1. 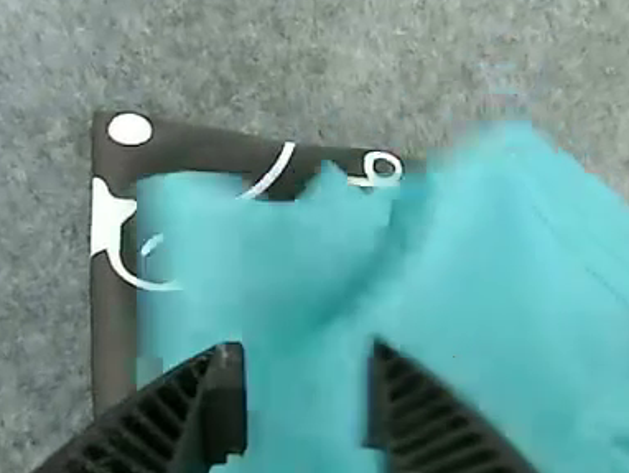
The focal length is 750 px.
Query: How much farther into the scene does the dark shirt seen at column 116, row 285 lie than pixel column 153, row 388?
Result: 70 millimeters
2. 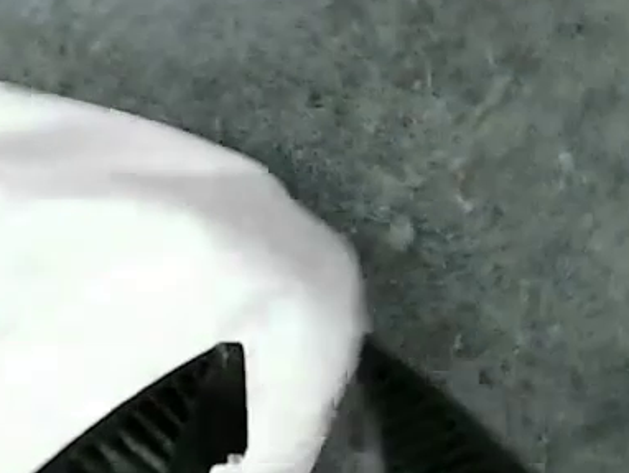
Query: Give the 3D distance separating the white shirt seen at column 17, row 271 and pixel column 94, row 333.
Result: 29 millimeters
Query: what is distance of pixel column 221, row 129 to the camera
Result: 239 millimeters
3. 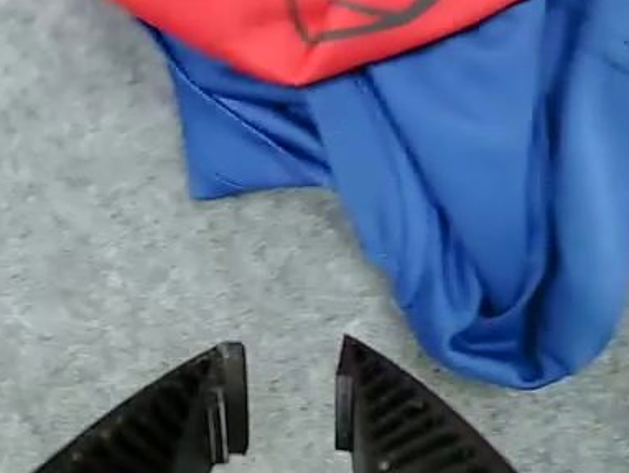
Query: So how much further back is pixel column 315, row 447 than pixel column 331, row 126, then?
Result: 36 millimeters
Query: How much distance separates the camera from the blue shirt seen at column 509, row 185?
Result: 218 millimeters
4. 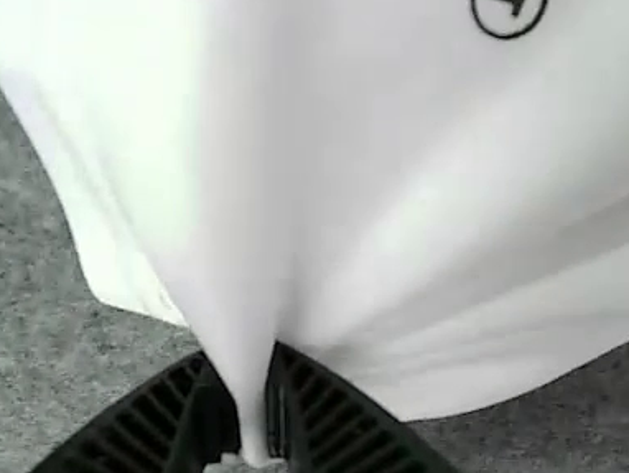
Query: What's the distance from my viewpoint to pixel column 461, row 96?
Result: 133 millimeters
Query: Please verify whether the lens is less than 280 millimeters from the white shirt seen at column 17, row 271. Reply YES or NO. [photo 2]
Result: YES
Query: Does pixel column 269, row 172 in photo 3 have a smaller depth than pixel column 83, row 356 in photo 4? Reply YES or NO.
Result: NO
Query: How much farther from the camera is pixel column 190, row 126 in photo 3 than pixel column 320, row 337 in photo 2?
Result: 33 millimeters
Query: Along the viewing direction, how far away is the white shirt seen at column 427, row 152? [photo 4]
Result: 135 millimeters
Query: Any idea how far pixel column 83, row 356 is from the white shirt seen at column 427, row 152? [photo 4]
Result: 110 millimeters
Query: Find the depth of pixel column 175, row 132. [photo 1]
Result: 210 millimeters
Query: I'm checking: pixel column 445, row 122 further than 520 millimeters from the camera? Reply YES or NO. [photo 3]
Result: NO
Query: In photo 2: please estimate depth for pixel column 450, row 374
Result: 248 millimeters
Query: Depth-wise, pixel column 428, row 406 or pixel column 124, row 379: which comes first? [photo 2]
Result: pixel column 428, row 406
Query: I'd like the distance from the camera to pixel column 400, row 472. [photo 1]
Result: 96 millimeters
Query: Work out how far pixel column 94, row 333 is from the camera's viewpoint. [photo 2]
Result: 209 millimeters
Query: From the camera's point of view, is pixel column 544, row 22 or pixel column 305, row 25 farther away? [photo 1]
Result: pixel column 544, row 22
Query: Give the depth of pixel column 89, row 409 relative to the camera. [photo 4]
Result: 204 millimeters
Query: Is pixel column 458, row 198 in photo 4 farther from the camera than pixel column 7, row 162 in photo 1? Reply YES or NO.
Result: NO
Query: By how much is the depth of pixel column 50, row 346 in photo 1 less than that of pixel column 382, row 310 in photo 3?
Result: 43 millimeters
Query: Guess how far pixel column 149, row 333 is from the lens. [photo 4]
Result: 189 millimeters
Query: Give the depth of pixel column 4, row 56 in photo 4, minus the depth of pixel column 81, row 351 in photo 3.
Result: -114 millimeters
